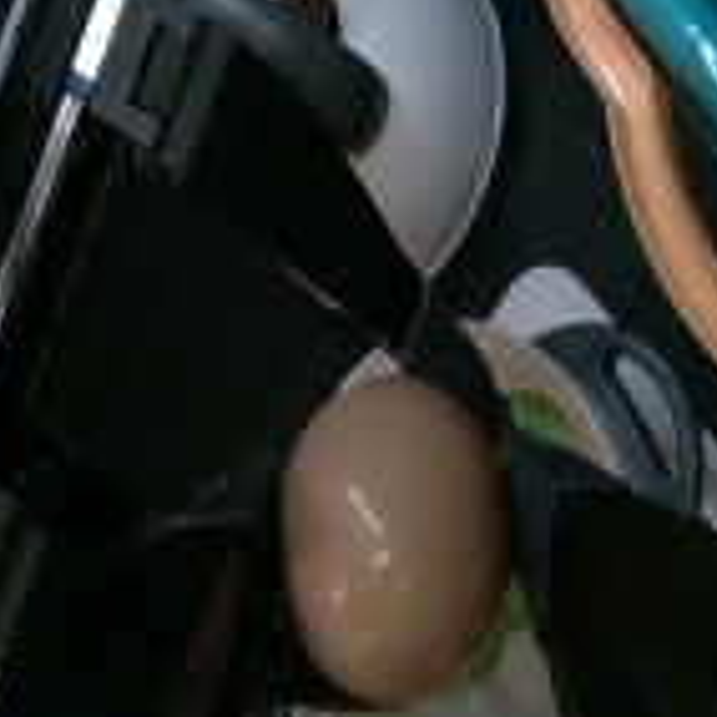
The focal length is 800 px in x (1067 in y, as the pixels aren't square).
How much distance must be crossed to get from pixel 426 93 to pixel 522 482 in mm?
163

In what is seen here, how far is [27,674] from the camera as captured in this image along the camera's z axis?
0.260ft

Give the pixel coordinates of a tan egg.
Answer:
(391, 542)

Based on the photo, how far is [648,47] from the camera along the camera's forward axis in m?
0.129

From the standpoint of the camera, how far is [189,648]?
0.275ft

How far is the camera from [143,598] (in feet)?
0.304

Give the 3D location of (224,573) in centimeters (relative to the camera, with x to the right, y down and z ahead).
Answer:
(-1.7, 2.0, 9.9)

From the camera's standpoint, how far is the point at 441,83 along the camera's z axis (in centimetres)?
27.1

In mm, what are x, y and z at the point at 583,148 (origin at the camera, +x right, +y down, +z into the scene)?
(82, -57, 292)

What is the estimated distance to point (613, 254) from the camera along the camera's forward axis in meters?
0.279

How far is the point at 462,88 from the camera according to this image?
27.4 centimetres

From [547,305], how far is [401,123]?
7.3 centimetres

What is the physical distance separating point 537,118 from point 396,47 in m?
0.069

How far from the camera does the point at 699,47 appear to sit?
0.121 metres
